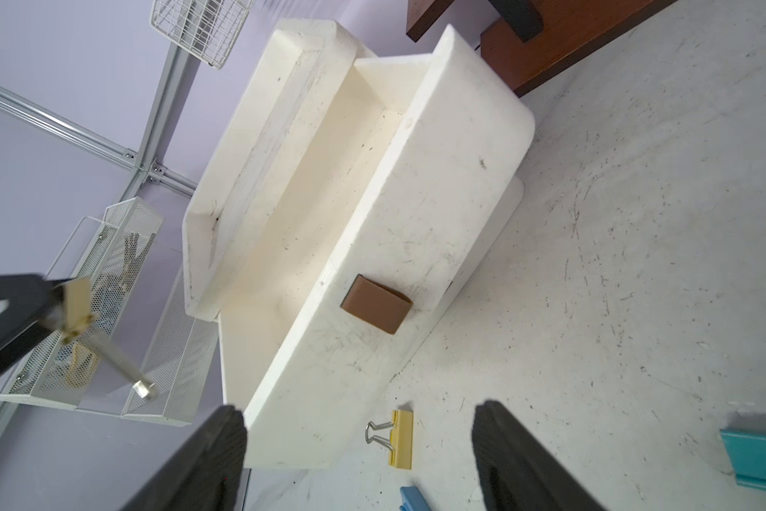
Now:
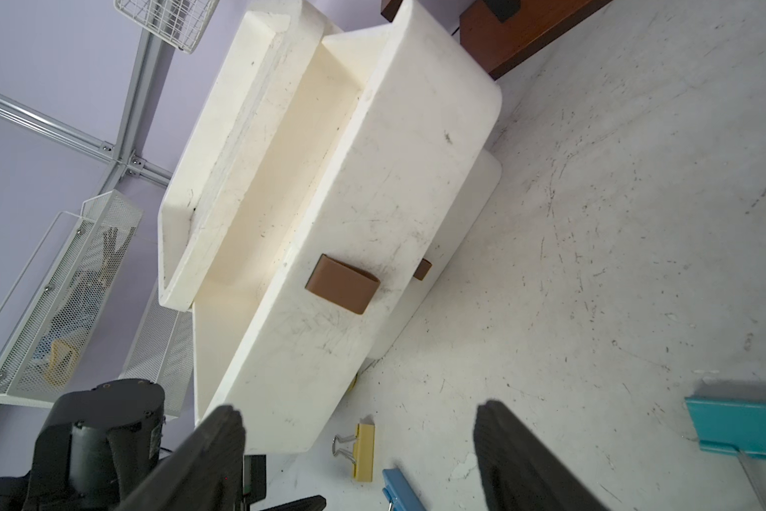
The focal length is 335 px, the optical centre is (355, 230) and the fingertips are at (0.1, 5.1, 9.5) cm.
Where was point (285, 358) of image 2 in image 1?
[317, 374]
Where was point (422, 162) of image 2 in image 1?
[456, 187]
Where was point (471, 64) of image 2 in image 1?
[507, 92]
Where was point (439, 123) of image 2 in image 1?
[475, 149]
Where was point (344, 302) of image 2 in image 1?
[377, 322]
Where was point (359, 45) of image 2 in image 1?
[395, 70]
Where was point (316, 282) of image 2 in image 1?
[350, 301]
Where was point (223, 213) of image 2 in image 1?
[252, 227]
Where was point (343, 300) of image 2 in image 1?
[376, 319]
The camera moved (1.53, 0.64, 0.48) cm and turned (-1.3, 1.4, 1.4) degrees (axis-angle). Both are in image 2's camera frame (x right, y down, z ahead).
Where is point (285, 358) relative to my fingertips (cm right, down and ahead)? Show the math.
Match in image 1: (317, 374)
Lens distortion: small
Corrected for the turn = (317, 374) rotated by (1.3, -1.4, -1.4) degrees = (313, 366)
Disparity in x = 313 - 285 = 28 px
Pixels from centre = 313 - 355 = -42 px
Depth = (focal length × move right - pixels from centre × move ahead) / disparity = (335 × 1.53 - (-42) × 0.48) / 28 = (512.55 - (-20.16)) / 28 = 532.71 / 28 = 19.0 cm
Right of the camera ≈ -4.0 cm
Down from the camera ≈ 6.7 cm
Offset = (right, down, depth) - fingertips = (-4.0, 6.7, 19.0) - (0.1, 5.1, 9.5) = (-4.1, 1.6, 9.5) cm
Between the fingers? no
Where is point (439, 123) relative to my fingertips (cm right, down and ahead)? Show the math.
Match in image 1: (475, 149)
Lens distortion: small
Corrected for the turn = (475, 149) rotated by (1.3, -1.4, -1.4) degrees = (464, 139)
Disparity in x = 464 - 439 = 25 px
Pixels from centre = 464 - 355 = 109 px
Depth = (focal length × move right - pixels from centre × move ahead) / disparity = (335 × 1.53 - 109 × 0.48) / 25 = (512.55 - 52.32) / 25 = 460.23 / 25 = 18.4 cm
Right of the camera ≈ 4.6 cm
Down from the camera ≈ -5.5 cm
Offset = (right, down, depth) - fingertips = (4.6, -5.5, 18.4) - (0.1, 5.1, 9.5) = (4.5, -10.6, 8.9) cm
Between the fingers? no
